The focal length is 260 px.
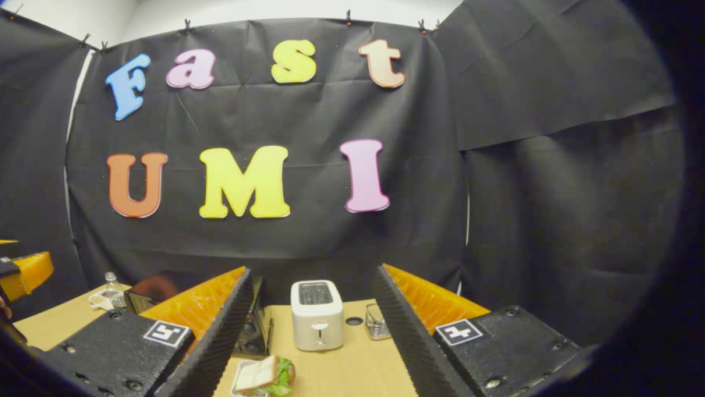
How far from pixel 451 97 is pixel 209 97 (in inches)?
41.91

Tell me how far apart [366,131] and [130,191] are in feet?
3.36

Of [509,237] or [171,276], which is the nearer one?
[171,276]

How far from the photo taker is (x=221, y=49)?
2.688 feet

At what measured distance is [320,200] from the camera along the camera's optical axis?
0.94m

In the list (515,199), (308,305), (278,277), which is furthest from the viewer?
(278,277)

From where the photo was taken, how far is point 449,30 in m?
0.87

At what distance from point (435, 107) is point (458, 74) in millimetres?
210

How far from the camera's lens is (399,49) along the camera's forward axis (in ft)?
3.25

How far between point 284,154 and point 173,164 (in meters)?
0.46

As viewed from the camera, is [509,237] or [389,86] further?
[389,86]

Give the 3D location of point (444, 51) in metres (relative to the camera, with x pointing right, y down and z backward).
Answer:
(0.491, -0.767, -0.961)

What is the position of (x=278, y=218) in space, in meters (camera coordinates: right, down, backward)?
(-0.275, 0.091, -0.919)

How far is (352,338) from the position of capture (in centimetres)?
64.8

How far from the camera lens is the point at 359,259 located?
38.37 inches

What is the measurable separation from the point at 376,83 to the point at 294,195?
0.64 meters

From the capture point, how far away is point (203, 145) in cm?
84.2

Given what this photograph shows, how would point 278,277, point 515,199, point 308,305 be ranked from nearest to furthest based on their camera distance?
point 308,305
point 515,199
point 278,277

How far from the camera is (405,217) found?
1.01 metres

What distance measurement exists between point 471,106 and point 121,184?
1.50m

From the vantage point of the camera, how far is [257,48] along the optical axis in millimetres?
859

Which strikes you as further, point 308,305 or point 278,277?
point 278,277

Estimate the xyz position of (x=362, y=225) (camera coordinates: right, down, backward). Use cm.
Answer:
(4.0, 11.7, -97.2)
